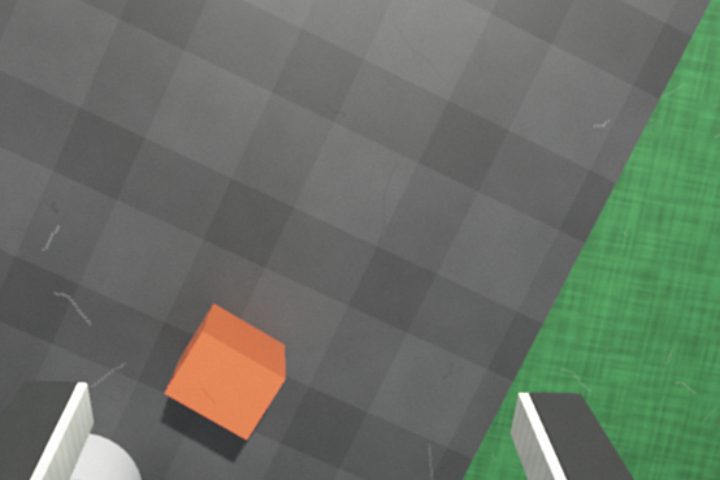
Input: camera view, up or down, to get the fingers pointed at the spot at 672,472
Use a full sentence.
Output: To face the spot at 672,472 head-on, the arm should shift in its camera frame down.
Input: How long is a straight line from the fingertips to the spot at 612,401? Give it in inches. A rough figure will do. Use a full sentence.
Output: The gap between the jaw tips and the spot at 612,401 is about 7 inches.
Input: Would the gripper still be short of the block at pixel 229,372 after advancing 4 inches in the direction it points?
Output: nope
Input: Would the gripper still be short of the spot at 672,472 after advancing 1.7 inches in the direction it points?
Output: yep
